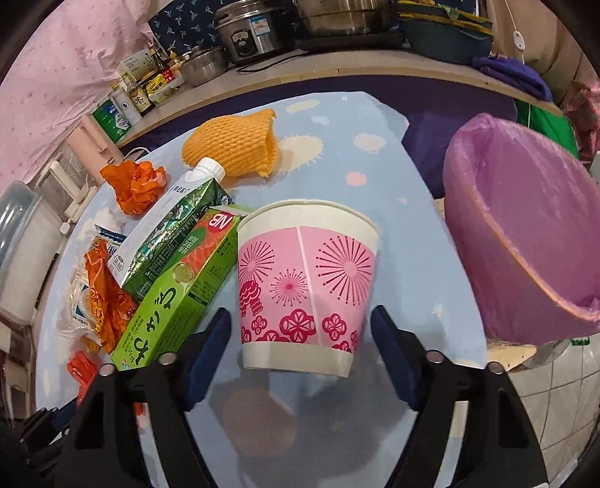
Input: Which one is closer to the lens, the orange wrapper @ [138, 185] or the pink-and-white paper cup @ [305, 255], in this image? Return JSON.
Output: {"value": "pink-and-white paper cup"}
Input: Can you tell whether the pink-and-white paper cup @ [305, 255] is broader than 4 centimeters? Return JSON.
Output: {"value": true}
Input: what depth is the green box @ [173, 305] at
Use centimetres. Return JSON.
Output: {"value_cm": 12.9}
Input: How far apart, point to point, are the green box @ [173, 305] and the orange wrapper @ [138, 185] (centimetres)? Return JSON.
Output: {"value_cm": 19.3}
